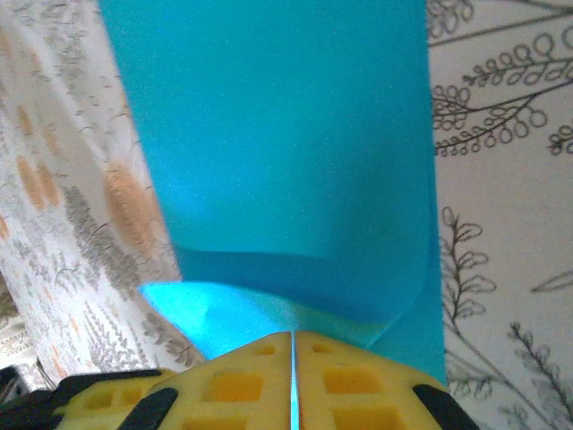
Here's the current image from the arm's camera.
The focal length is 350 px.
The Euclidean distance from the gripper fingertips to the sheet located at (286, 134) is 0.055m.
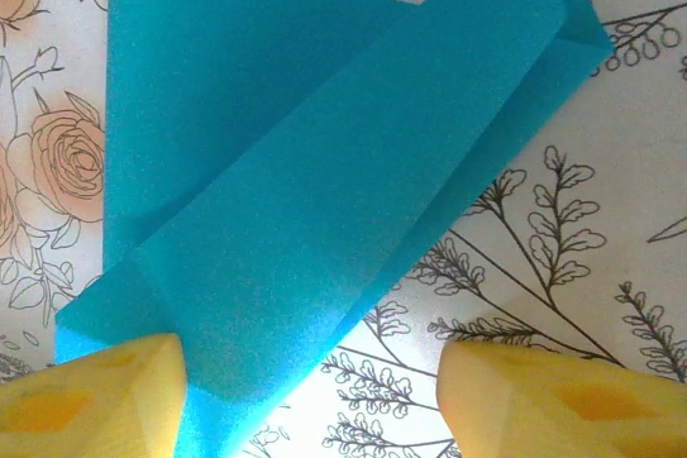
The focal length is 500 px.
The Euclidean distance from the gripper fingertips to the paper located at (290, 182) is 0.036m.
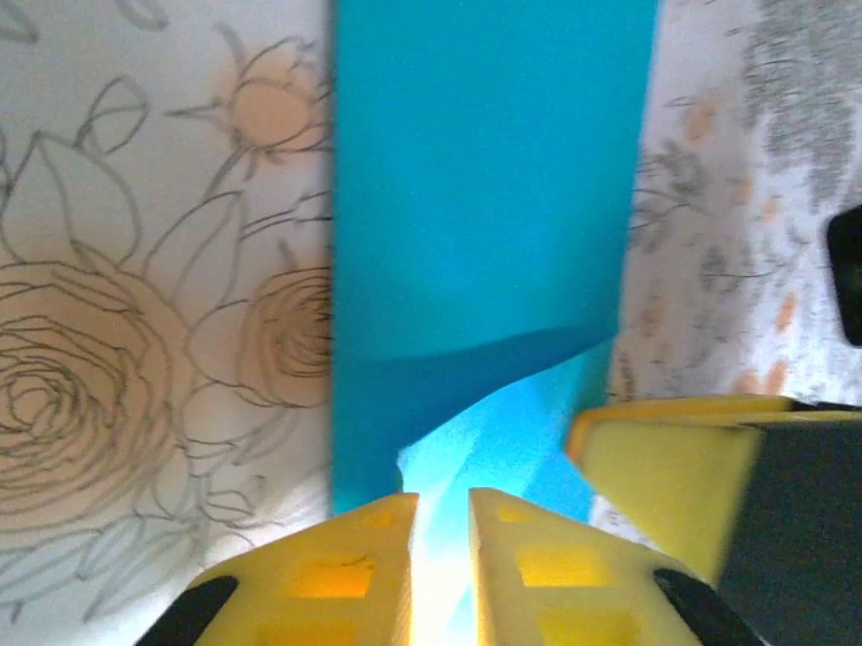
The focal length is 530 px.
The Euclidean distance from the gripper fingertips to the sheet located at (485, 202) is 0.064m.
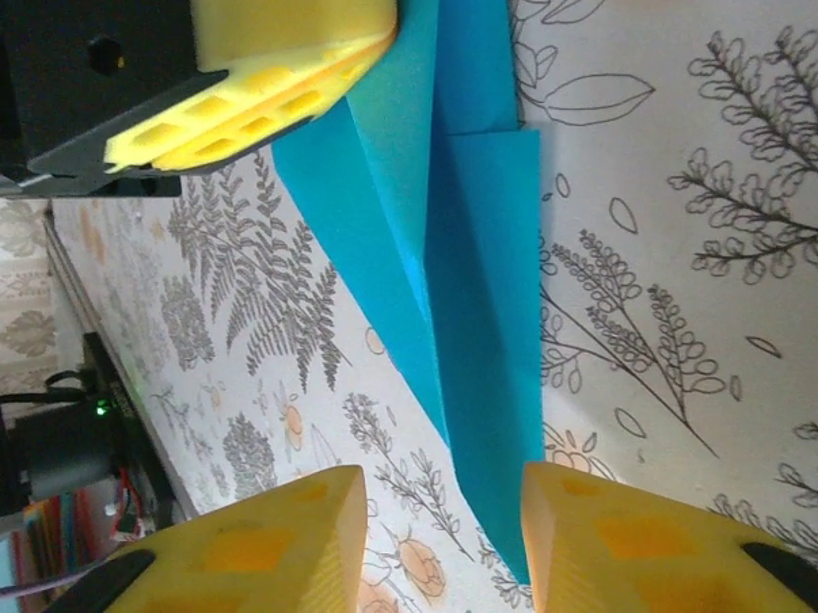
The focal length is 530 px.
The Euclidean distance from the gripper fingertips to the paper located at (468, 303) is 0.037m.
